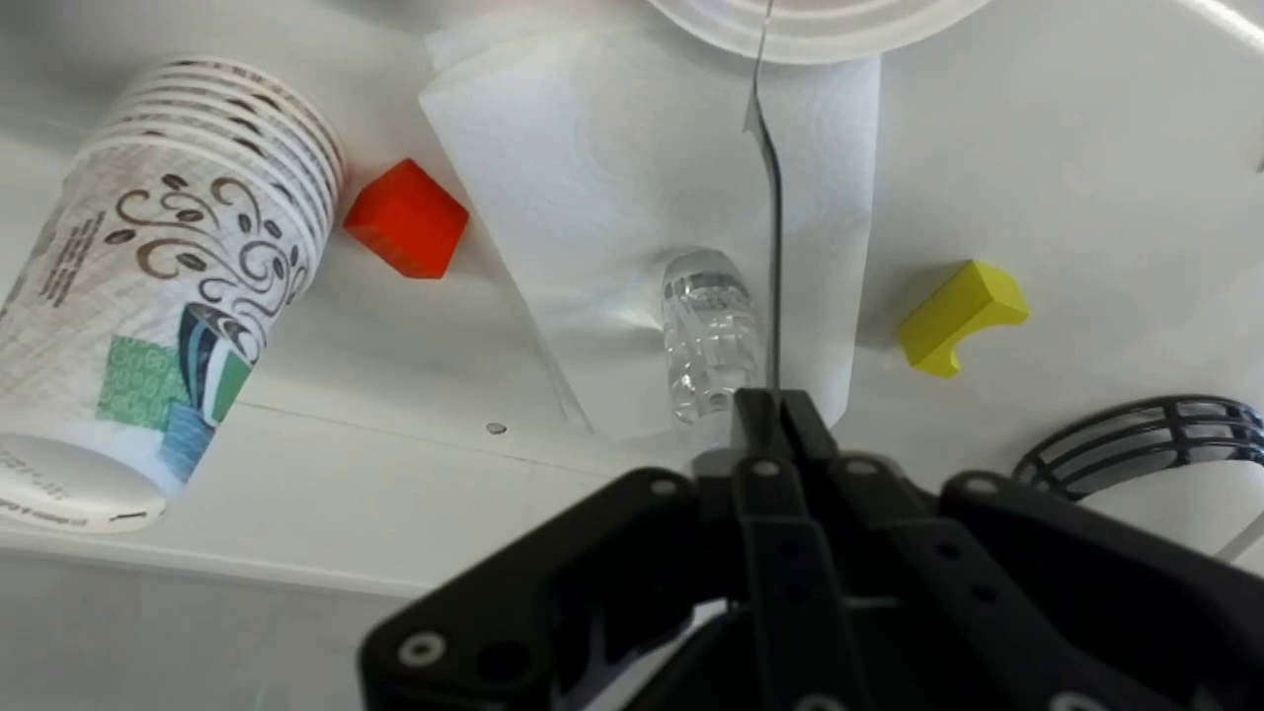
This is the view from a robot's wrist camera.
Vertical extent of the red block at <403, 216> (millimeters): 38
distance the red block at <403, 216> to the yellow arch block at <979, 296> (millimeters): 287
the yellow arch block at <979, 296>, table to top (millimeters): 29
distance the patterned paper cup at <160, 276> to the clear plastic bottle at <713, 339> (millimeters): 234
